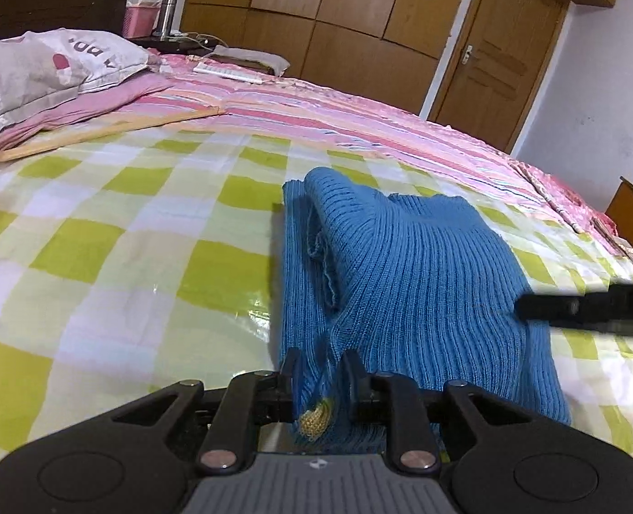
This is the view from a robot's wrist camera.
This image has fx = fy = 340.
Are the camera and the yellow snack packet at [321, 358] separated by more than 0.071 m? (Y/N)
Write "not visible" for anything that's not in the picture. not visible
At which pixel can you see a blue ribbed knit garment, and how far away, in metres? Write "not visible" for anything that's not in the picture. [410, 273], 0.176 m
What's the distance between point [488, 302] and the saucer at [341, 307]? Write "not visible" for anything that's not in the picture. not visible
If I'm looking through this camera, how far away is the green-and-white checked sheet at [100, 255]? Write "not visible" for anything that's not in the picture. Around 0.192 m.
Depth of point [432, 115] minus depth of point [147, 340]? 2.439 m farther.
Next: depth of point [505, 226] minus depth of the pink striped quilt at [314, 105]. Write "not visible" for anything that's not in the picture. About -0.334 m.
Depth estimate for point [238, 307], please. Its depth is about 0.191 m.
